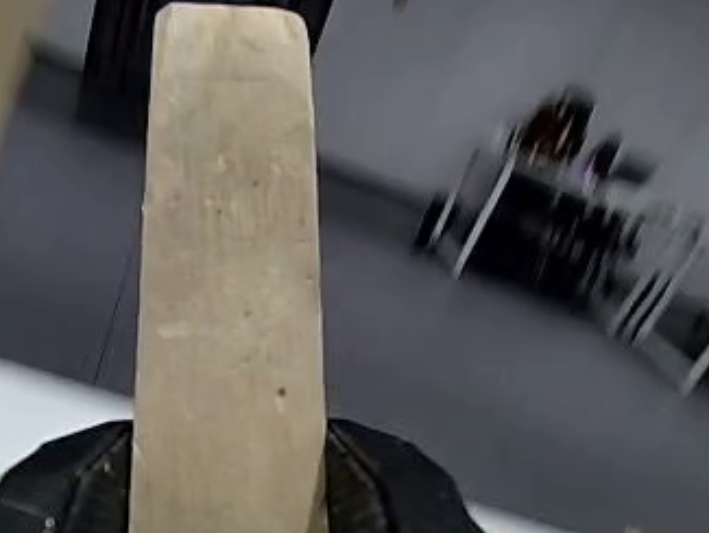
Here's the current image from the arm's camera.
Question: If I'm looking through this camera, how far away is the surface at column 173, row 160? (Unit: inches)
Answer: 4.4 inches

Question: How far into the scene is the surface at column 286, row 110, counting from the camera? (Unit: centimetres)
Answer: 12.1 centimetres

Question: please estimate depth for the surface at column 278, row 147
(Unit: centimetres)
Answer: 11.8 centimetres

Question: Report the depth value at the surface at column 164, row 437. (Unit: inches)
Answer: 3.5 inches

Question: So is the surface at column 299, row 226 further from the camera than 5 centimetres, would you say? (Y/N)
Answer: Y

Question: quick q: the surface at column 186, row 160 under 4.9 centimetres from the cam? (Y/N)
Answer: N

